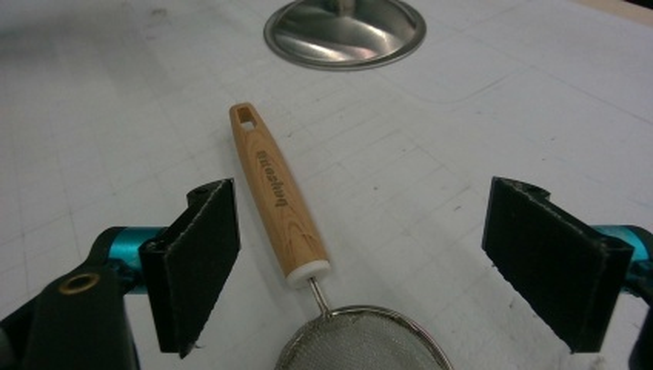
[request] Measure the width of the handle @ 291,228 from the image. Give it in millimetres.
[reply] 22 millimetres.
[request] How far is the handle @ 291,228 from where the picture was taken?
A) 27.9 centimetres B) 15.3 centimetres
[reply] B
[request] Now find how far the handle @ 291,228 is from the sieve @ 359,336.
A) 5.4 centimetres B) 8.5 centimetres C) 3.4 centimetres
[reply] A
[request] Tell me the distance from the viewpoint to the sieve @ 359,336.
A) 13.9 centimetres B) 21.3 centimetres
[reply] A
